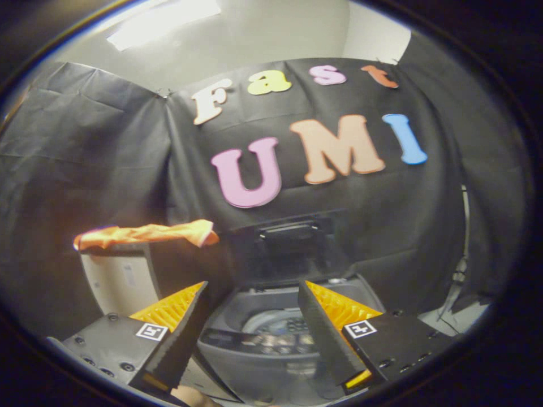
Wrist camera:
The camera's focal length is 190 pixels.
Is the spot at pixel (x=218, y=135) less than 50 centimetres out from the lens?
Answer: nope
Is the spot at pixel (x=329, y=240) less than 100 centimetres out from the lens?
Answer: yep
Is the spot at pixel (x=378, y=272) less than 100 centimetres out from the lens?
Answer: yep
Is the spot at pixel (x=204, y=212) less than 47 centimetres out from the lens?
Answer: nope
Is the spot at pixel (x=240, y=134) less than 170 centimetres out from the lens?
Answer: yep
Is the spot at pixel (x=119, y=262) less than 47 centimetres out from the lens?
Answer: yep
